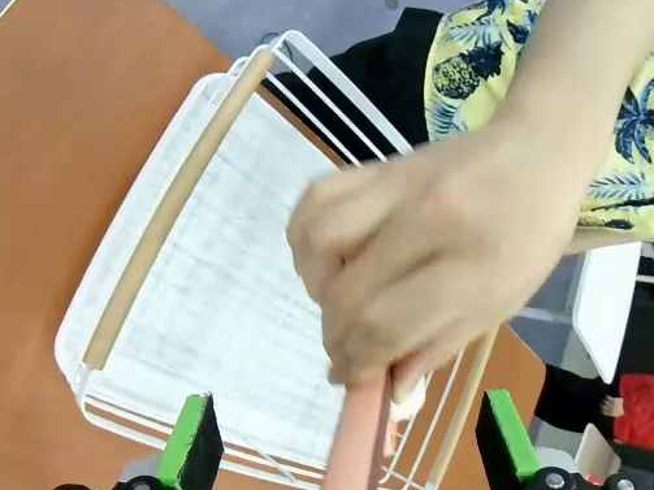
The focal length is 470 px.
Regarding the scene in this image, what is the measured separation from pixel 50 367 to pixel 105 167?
178mm

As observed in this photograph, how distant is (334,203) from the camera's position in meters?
0.187

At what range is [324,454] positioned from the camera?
1.820ft

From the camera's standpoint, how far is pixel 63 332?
0.345m

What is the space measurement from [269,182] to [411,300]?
33.7 centimetres

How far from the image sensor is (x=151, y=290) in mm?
408

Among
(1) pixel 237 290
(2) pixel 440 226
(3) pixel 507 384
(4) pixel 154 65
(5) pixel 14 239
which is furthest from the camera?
(3) pixel 507 384

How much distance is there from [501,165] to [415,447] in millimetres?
616

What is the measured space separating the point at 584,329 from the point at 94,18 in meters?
1.224

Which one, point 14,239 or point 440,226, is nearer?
point 440,226

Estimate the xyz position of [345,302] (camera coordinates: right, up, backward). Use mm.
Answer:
(7, -23, -186)

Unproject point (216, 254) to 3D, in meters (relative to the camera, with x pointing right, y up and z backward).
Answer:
(-0.108, -0.008, -0.451)

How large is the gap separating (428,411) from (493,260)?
0.588 metres

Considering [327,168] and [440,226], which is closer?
[440,226]

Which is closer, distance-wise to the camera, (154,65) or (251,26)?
(154,65)

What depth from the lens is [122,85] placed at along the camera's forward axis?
0.379 meters

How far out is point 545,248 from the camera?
0.183 meters

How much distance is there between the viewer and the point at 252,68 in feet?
1.019

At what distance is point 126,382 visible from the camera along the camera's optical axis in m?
0.390

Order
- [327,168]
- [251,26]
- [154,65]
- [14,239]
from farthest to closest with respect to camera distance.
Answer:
[251,26] → [327,168] → [154,65] → [14,239]

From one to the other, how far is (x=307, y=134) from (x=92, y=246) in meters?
0.264

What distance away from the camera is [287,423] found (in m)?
0.515

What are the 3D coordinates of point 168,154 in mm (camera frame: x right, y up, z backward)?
(-143, 83, -405)
